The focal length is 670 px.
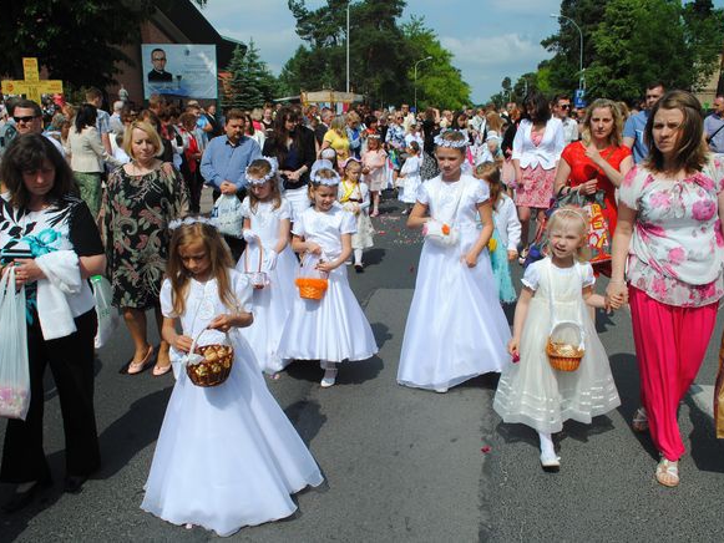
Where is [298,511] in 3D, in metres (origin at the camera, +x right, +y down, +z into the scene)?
(-0.33, 1.25, 3.49)

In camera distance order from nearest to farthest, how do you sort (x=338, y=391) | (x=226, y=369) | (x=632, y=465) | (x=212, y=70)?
(x=226, y=369) < (x=632, y=465) < (x=338, y=391) < (x=212, y=70)

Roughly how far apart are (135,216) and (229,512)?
9.09 feet

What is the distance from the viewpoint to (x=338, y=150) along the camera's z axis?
1194 cm

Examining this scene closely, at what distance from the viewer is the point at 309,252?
5.38 meters

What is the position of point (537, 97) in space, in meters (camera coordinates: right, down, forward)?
(2.14, -2.12, 8.26)

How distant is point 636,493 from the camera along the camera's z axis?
3.65m

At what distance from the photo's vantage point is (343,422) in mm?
4592

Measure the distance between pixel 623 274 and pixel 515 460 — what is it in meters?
1.26

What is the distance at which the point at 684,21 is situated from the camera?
5993cm

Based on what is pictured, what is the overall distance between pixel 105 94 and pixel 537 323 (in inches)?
1027

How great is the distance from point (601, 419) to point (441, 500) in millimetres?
1541

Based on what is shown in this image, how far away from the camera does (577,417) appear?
4.01 m

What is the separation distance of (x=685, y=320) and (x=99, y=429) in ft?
12.2

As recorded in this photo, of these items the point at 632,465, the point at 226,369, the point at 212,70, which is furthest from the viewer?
the point at 212,70

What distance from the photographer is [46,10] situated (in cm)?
2495

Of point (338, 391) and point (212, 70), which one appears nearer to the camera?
point (338, 391)

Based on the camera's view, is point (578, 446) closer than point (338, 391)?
Yes

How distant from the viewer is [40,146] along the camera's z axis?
332 cm

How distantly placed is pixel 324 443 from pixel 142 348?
2.13m

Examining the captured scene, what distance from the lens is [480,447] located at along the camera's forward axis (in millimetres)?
4214

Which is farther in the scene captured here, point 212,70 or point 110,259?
point 212,70

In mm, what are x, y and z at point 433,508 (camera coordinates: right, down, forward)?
(370, 1241, 3521)
